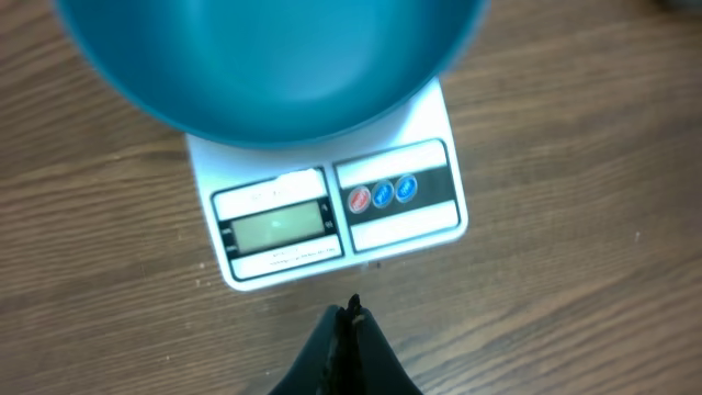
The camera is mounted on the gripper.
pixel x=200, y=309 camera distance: 0.22 meters
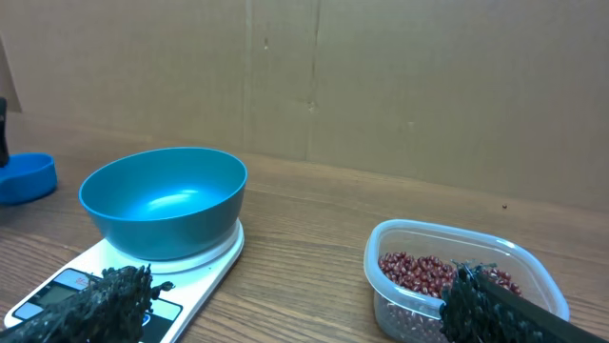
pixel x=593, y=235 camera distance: 0.47 meters
